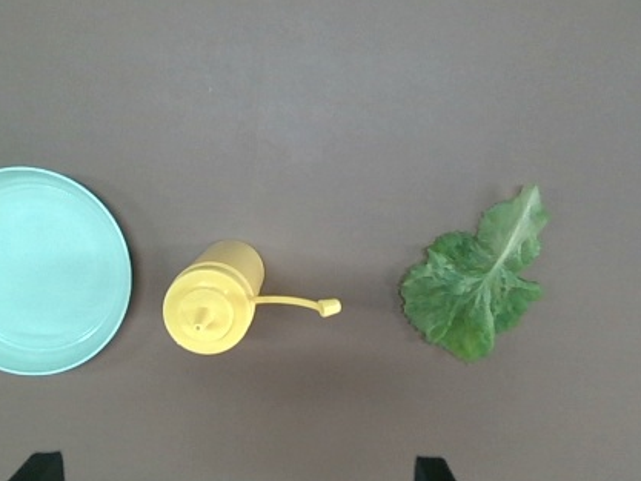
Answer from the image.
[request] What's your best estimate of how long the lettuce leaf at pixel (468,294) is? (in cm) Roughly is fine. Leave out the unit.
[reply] 17
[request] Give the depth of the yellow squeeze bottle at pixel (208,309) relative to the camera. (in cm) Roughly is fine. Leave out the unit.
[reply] 40
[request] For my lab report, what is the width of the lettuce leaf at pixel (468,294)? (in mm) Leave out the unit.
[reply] 103
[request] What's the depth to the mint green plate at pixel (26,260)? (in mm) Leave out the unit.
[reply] 570
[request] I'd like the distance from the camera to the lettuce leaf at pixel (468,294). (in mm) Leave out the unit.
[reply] 556
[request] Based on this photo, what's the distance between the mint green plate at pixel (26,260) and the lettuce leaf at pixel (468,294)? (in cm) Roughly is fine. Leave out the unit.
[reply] 42
